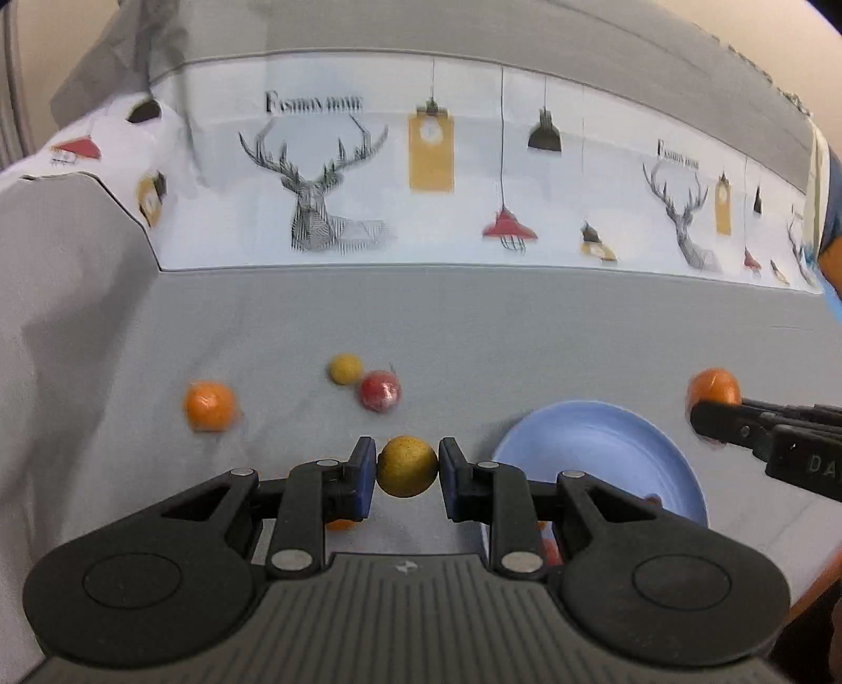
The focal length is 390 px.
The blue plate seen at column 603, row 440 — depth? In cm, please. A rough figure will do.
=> 30 cm
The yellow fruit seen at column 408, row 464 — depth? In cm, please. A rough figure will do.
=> 14 cm
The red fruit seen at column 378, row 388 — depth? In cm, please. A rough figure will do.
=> 30 cm
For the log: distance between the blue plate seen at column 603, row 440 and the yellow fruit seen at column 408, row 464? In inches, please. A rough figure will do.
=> 9 in
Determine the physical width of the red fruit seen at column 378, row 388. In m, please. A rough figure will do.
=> 0.03 m
